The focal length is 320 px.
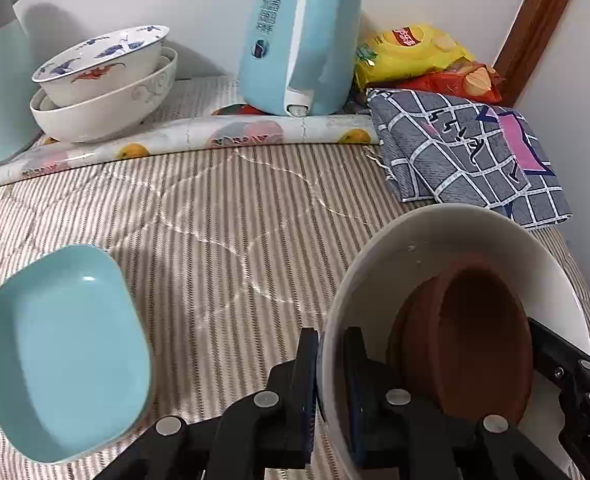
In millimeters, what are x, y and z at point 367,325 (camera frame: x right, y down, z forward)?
(27, 32, 114)

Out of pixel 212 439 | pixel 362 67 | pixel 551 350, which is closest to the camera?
pixel 212 439

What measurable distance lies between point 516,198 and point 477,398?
12.88 inches

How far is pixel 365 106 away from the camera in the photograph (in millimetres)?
386

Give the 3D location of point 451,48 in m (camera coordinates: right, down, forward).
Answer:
(0.210, -0.275, 0.347)

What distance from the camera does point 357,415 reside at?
7.1 cm

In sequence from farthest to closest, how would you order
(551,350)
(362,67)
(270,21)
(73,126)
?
1. (362,67)
2. (270,21)
3. (73,126)
4. (551,350)

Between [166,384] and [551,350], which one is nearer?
[551,350]

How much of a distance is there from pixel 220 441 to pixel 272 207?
242 millimetres

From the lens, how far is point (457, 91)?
1.157ft

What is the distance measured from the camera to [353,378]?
0.082 metres

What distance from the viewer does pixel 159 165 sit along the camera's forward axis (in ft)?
1.005

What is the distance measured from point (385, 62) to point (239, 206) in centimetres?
28.1

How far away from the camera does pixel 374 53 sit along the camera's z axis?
37.0 centimetres

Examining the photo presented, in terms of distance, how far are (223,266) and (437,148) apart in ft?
0.734

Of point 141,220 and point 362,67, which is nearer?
point 141,220

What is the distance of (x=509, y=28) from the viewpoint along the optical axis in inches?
15.84

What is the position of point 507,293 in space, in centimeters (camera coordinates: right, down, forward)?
(8.6, 2.1, 10.7)

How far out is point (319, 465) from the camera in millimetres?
168

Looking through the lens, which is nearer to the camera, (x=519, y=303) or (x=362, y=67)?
(x=519, y=303)

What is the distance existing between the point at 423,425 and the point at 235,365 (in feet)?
0.544

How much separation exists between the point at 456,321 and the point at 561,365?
51mm

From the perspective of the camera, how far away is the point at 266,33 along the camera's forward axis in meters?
0.293
